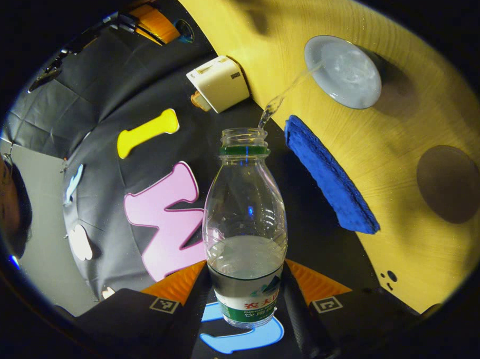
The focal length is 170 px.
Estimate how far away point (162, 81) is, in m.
0.58
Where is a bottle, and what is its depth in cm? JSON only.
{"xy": [245, 215], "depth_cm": 9.5}
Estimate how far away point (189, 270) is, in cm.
11.3
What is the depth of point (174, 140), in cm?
53.7
